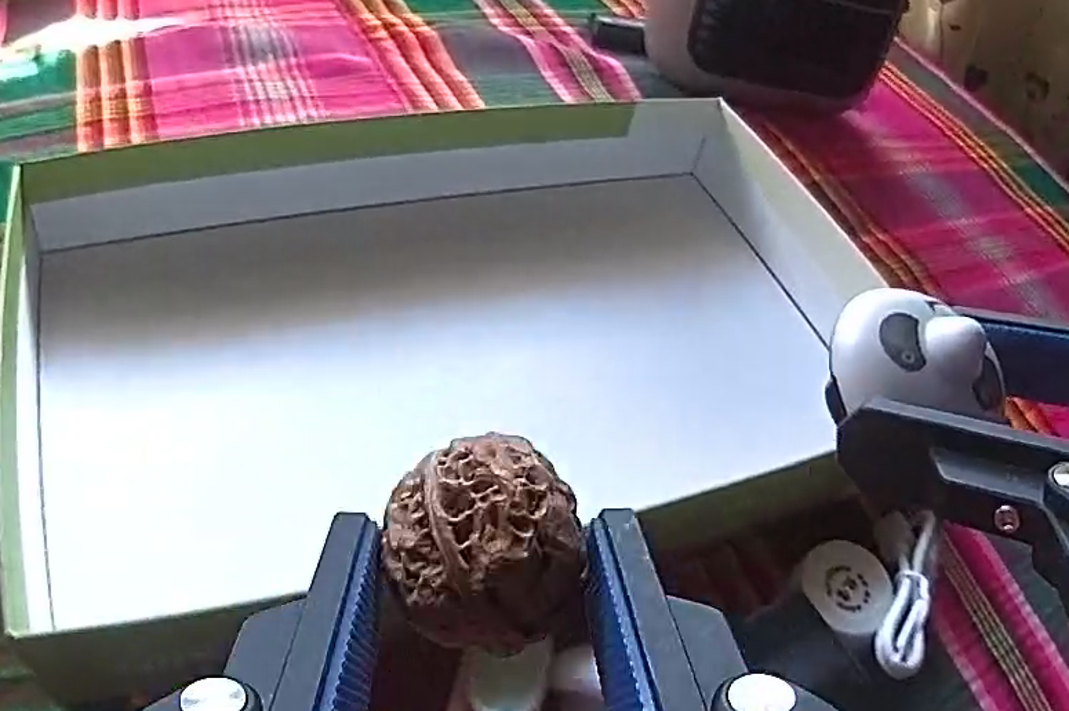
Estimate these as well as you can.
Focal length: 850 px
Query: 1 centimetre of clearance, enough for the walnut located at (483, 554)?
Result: no
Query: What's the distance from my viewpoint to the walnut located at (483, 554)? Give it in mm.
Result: Estimated at 106 millimetres.
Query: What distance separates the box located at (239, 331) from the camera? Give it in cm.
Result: The depth is 23.1 centimetres.
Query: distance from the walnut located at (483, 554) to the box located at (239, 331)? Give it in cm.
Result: The distance is about 14.5 centimetres.
